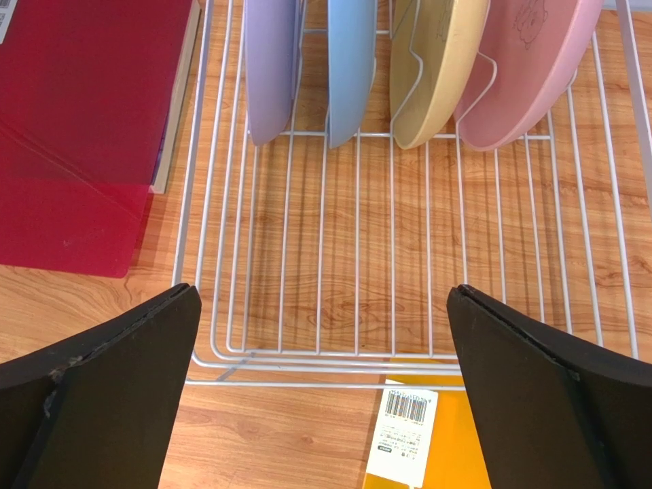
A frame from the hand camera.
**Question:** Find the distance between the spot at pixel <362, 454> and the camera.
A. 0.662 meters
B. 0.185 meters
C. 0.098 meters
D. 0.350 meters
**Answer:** D. 0.350 meters

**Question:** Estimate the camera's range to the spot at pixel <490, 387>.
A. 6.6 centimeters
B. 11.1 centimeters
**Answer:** B. 11.1 centimeters

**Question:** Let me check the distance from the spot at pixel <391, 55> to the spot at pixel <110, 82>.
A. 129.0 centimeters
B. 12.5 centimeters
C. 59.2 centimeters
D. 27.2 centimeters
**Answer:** D. 27.2 centimeters

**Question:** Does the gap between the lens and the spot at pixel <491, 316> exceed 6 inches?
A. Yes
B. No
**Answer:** B. No

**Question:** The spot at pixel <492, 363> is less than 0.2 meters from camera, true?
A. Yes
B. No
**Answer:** A. Yes

